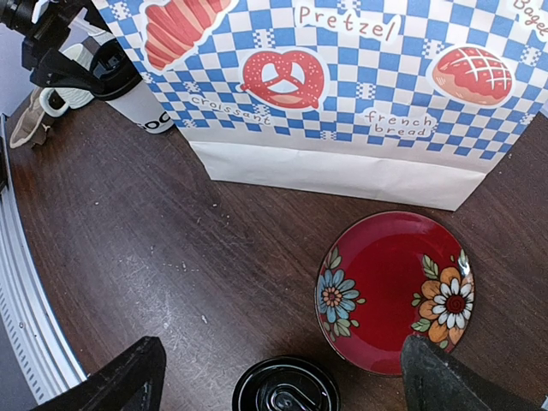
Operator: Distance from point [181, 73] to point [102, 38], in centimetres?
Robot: 32.5 cm
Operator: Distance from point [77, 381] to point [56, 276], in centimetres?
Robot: 14.8 cm
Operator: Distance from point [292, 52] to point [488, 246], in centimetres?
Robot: 27.8 cm
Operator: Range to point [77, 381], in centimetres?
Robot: 25.9 cm
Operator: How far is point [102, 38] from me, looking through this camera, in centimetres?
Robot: 34.8 cm
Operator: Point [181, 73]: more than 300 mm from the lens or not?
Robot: No
